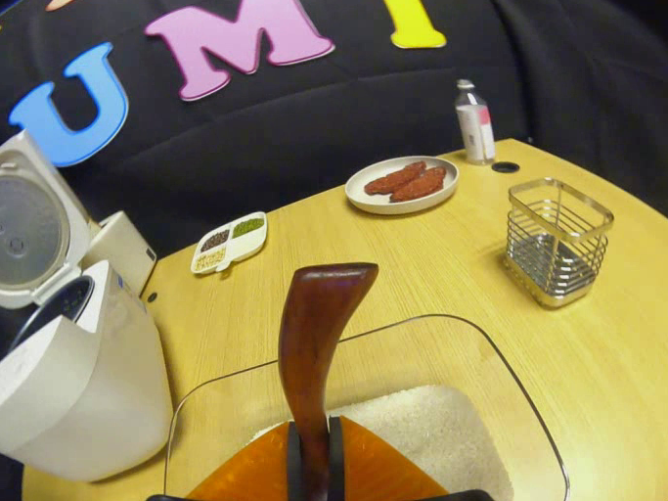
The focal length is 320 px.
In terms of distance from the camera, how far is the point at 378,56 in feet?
2.038

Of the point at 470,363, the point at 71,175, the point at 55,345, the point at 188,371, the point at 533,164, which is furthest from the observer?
the point at 71,175

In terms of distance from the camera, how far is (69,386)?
0.457 ft

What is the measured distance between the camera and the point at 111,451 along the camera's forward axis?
0.530ft

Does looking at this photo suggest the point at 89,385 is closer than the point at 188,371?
Yes

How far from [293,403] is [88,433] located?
20.2 centimetres

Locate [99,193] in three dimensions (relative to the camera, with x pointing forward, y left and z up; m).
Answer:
(0.625, 0.582, 0.186)

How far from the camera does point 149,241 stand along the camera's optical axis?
73.4 cm

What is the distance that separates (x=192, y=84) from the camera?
0.563 meters

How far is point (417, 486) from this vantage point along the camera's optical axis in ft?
0.226

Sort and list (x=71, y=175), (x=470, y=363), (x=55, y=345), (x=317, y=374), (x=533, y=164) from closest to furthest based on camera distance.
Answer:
(x=317, y=374) < (x=55, y=345) < (x=470, y=363) < (x=533, y=164) < (x=71, y=175)

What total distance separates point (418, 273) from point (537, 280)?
0.469ft

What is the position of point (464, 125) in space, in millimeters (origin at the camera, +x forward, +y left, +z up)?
(524, -248, 274)

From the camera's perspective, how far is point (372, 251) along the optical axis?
1.420ft

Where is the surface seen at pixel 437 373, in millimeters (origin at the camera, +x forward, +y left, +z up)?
(241, -91, -116)

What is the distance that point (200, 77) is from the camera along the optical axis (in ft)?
1.840

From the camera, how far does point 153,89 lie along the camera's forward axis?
54.0 cm

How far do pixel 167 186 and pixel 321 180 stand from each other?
377mm

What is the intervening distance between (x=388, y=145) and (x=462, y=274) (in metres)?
0.531

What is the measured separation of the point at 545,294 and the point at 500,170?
360 millimetres

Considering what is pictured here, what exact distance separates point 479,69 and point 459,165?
1.407ft

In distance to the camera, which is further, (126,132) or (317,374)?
(126,132)

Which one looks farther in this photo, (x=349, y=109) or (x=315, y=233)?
(x=349, y=109)
